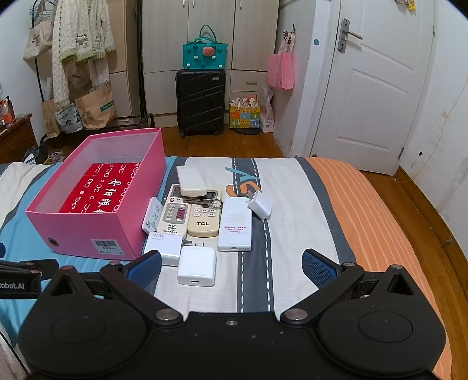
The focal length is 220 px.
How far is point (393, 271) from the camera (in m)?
0.072
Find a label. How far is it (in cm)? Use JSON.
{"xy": [106, 247], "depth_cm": 29.5}
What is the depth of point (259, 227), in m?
0.389
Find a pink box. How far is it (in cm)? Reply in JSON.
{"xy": [69, 234], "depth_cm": 27.3}
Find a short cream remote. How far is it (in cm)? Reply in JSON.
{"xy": [204, 219], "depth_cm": 38.6}
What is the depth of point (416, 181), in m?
1.269
